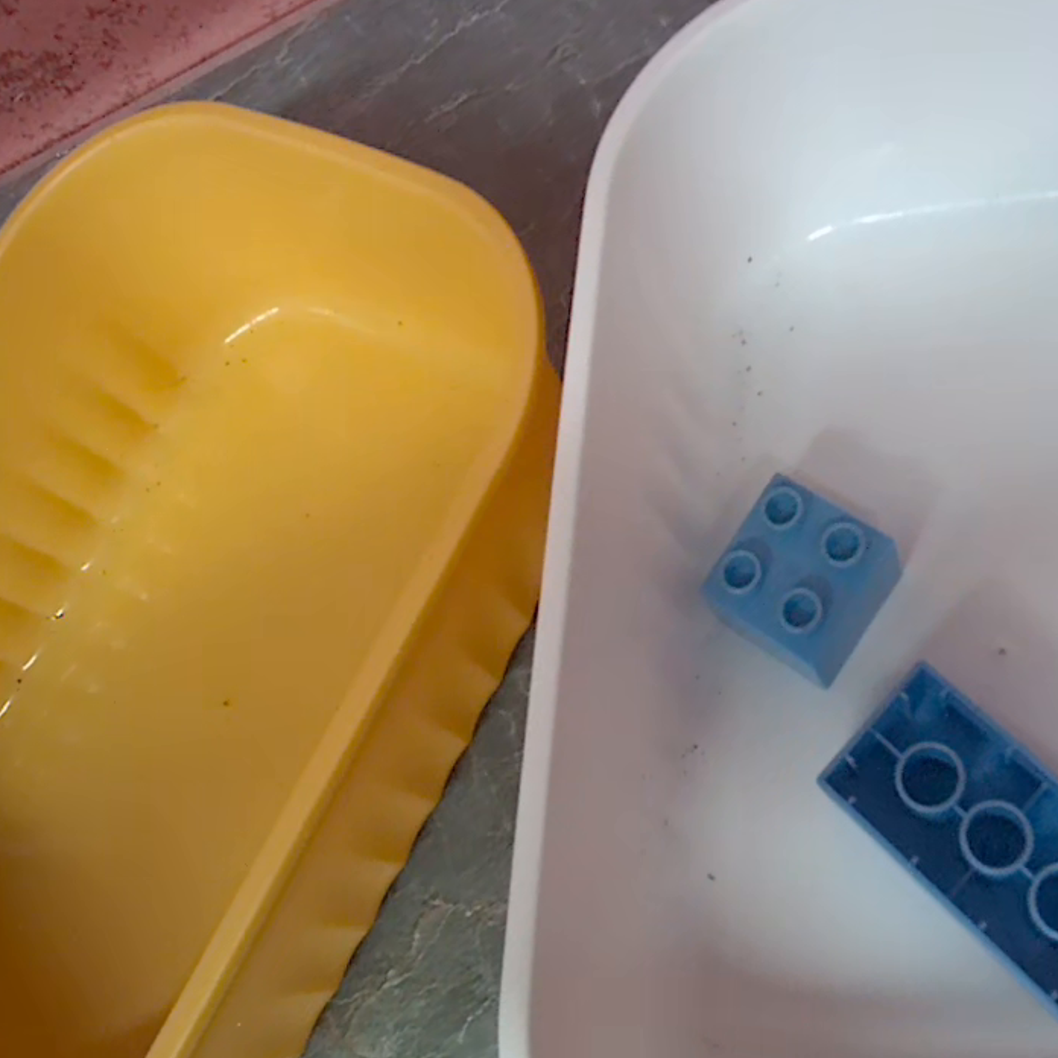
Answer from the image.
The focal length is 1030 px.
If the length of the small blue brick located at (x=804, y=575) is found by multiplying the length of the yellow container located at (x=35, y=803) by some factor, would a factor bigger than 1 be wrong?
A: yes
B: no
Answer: A
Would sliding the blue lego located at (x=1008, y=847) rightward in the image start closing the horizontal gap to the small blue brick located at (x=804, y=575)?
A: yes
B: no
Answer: B
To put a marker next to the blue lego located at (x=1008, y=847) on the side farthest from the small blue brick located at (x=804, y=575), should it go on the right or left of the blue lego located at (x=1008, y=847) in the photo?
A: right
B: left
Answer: A
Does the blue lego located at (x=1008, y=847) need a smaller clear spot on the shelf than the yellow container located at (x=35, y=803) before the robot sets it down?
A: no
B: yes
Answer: B
